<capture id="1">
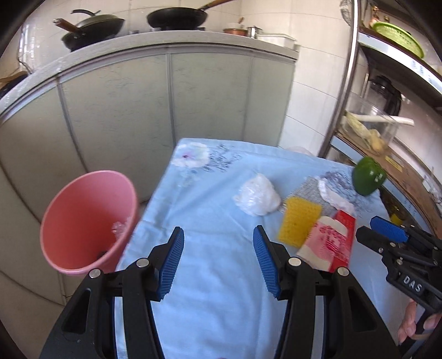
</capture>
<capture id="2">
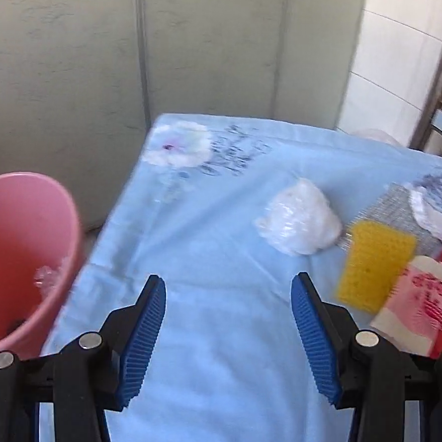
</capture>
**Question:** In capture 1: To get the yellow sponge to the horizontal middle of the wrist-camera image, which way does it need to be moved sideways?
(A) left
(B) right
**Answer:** (A)

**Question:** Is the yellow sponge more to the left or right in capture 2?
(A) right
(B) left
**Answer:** (A)

